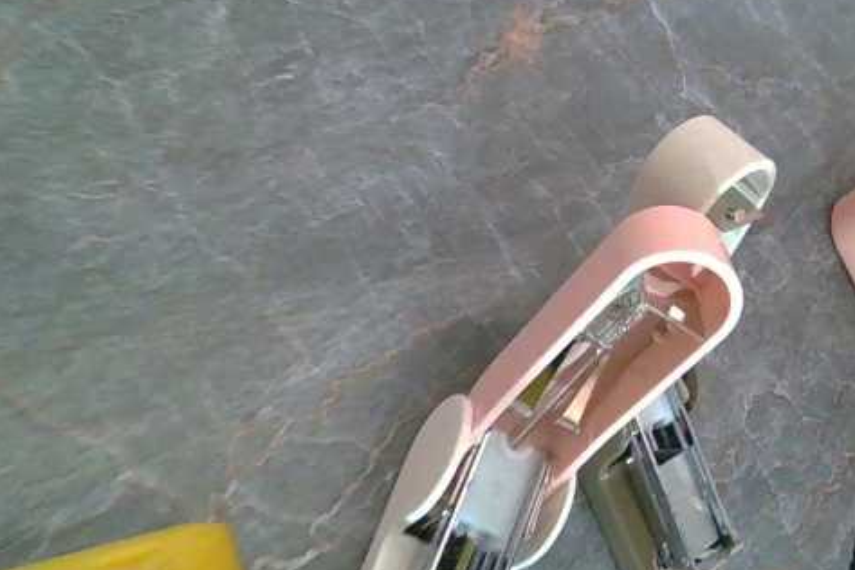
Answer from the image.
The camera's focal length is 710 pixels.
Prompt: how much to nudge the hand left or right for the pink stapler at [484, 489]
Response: 1.1 centimeters left

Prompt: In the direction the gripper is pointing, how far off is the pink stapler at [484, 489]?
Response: 3.5 centimeters

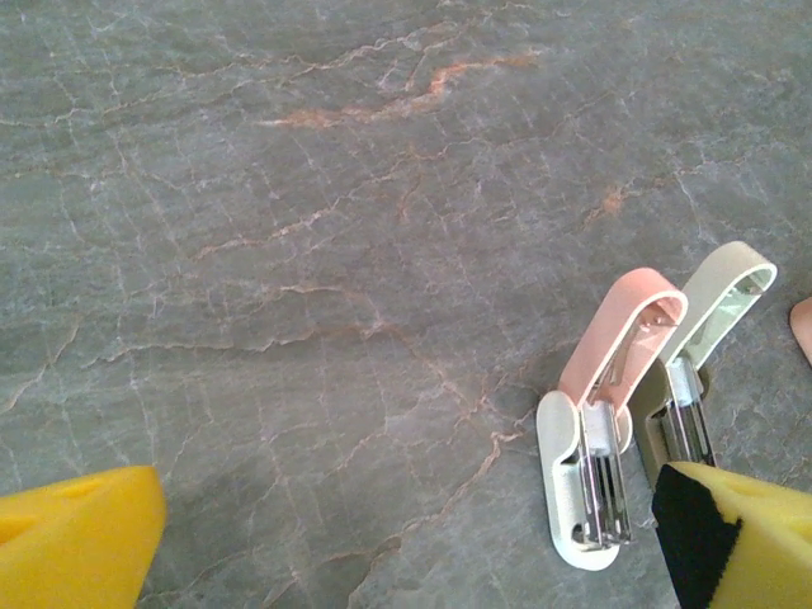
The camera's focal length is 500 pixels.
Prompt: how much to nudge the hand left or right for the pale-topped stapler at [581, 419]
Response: 6.6 centimeters right

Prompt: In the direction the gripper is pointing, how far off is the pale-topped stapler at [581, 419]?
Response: 8.2 centimeters

